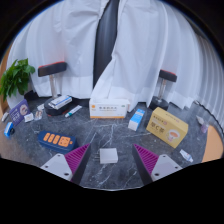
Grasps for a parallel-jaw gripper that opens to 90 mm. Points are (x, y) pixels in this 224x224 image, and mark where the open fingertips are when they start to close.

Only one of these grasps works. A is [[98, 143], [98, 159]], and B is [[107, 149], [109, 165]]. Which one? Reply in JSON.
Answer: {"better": "B", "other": "finger_hits_object"}

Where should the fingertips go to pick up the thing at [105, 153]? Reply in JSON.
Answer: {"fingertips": [[101, 169], [109, 146]]}

